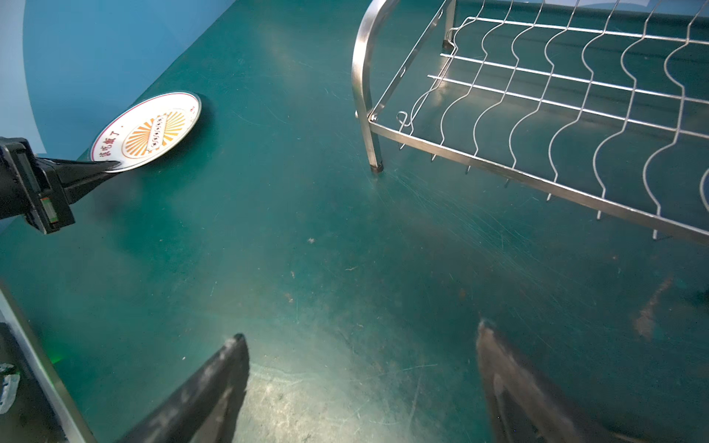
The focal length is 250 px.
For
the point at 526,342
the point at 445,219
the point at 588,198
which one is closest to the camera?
the point at 588,198

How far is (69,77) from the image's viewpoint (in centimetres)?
44.4

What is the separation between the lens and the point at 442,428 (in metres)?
0.198

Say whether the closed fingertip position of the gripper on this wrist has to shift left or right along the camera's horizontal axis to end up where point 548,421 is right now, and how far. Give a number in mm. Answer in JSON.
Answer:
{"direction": "right", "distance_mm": 48}

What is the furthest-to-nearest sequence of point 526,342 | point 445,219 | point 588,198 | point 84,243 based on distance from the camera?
point 84,243 → point 445,219 → point 526,342 → point 588,198

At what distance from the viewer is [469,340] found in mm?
219

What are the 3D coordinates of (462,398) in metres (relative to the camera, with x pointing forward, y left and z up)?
(0.204, -0.087, -0.150)

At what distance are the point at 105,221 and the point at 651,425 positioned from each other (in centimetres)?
63.1

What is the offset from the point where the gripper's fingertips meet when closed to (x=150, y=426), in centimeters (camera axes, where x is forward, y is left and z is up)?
(-3.8, 4.6, 0.3)

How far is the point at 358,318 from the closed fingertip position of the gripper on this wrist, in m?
0.161

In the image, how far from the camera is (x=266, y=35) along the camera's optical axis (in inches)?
20.02

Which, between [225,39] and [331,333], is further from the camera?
[225,39]

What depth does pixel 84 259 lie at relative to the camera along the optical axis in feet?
1.153

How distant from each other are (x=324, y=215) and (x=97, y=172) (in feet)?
1.004

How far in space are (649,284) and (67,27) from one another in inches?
33.40

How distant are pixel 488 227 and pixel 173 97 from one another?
548 millimetres

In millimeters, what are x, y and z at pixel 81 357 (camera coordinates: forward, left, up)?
(288, 319, -168)

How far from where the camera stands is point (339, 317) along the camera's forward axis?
249mm

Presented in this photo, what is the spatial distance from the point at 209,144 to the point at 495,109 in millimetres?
423

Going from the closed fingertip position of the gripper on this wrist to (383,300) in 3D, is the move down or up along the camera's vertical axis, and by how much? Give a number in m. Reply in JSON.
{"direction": "down", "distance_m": 0.040}

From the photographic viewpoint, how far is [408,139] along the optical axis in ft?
0.753

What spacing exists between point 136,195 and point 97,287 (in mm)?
128

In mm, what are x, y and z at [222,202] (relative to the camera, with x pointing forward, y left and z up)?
(344, 185, 1)

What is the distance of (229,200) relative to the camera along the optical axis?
343 mm

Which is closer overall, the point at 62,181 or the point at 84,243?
the point at 62,181

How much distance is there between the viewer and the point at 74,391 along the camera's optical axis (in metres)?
0.273

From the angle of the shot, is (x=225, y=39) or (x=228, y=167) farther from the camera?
(x=225, y=39)
